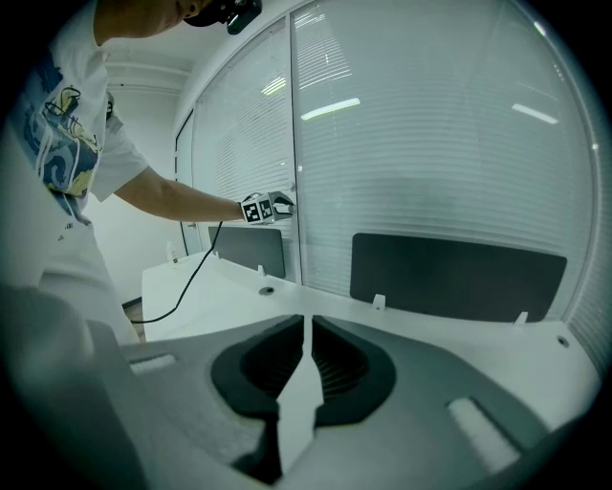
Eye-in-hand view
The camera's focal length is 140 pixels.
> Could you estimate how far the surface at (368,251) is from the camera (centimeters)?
42.4 centimeters, roughly.
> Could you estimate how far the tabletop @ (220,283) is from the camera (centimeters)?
64.7 centimeters, roughly.
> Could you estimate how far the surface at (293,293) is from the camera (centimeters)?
56.7 centimeters, roughly.
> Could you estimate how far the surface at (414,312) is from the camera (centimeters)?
37.9 centimeters, roughly.
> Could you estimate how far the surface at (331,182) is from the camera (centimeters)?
47.5 centimeters, roughly.
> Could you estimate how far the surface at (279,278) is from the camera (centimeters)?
67.9 centimeters, roughly.
